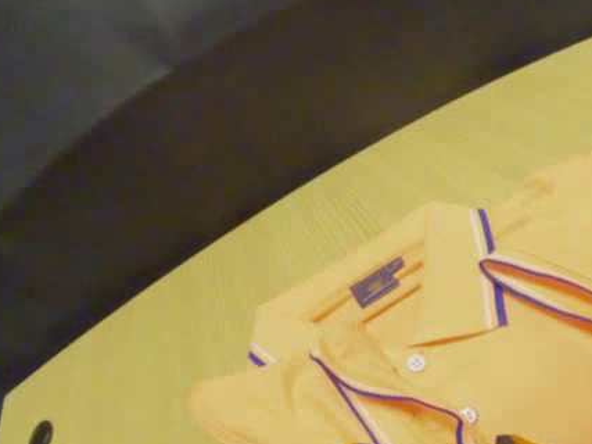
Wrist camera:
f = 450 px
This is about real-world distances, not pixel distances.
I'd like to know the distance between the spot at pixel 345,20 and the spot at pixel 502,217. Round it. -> Around 32 cm, point to point.
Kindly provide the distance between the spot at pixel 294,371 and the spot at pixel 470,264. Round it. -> Just about 12 cm.
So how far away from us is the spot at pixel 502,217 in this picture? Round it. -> The camera is 25 cm from the spot at pixel 502,217.
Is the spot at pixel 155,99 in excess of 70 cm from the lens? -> No
